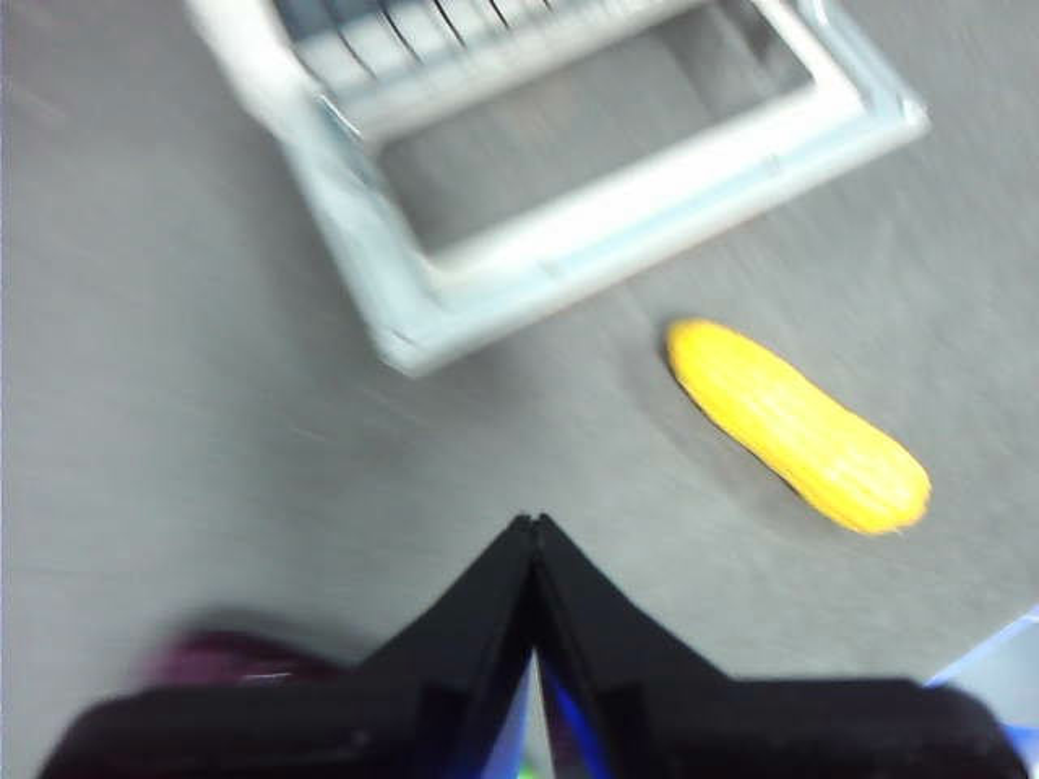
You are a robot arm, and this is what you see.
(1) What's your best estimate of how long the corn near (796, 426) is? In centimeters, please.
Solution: roughly 13.6 cm
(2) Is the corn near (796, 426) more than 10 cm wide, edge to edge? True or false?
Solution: false
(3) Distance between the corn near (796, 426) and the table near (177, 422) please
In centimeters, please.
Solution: roughly 29.1 cm
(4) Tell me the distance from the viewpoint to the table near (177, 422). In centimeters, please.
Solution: roughly 36.0 cm
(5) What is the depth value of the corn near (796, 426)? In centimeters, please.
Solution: roughly 32.7 cm
